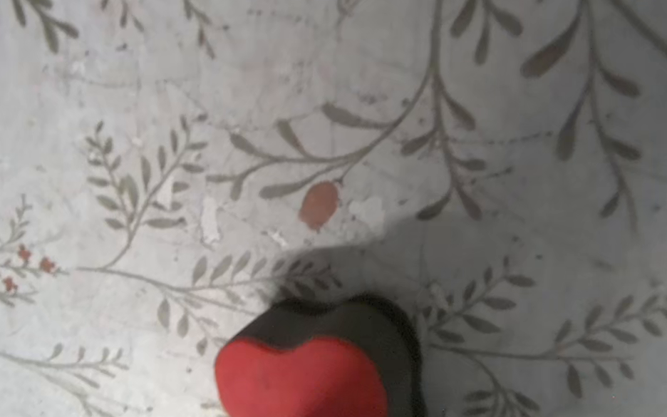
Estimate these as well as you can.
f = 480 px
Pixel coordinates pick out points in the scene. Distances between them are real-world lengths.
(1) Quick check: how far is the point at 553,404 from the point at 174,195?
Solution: Approximately 10 cm.
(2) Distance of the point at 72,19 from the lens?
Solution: It's roughly 11 cm from the lens.
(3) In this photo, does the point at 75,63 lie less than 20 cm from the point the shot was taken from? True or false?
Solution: True.
